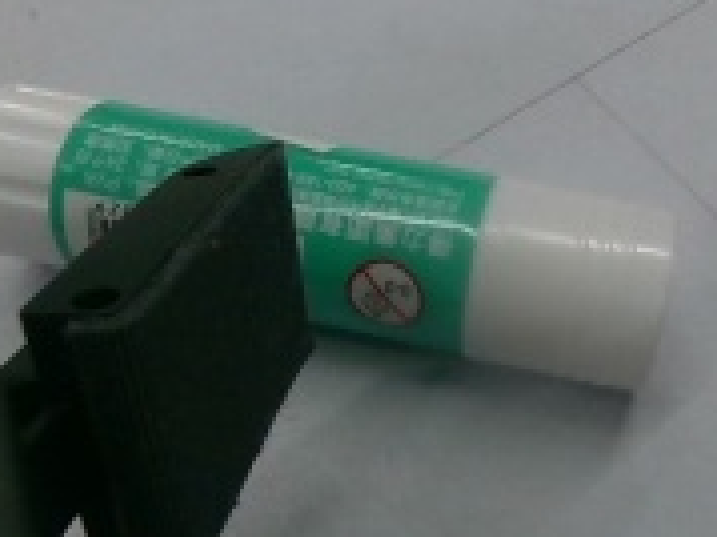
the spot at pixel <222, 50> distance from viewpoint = 6 inches
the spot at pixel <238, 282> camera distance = 4 inches
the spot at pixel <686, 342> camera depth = 5 inches
